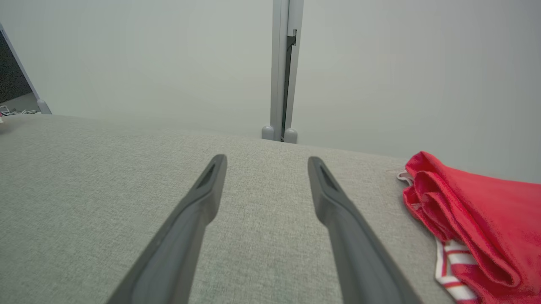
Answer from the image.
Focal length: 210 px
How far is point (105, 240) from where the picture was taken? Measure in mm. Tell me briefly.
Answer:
170 mm from the camera.
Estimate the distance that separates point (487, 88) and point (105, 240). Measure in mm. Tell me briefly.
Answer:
roughly 717 mm
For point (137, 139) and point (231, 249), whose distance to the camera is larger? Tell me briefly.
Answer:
Point (137, 139) is further.
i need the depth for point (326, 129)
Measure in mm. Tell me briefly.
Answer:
I'd say 589 mm.
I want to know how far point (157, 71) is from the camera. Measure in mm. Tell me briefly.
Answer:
About 611 mm from the camera.
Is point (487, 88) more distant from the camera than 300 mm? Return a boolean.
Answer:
True
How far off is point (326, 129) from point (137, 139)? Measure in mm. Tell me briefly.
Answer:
I get 459 mm.
